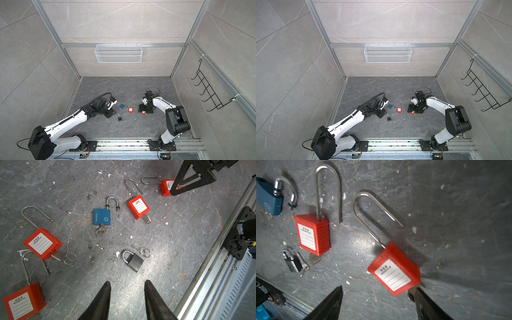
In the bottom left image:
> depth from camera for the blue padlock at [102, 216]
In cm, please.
Close to 20.7 cm.
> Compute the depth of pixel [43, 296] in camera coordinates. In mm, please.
Approximately 172 mm.
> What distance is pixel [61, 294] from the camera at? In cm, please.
It's about 17.9 cm away.
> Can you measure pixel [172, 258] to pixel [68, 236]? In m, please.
Just about 0.262 m.
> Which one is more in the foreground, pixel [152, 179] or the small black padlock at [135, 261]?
That's the small black padlock at [135, 261].
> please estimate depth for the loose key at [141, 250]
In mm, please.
Roughly 225 mm.
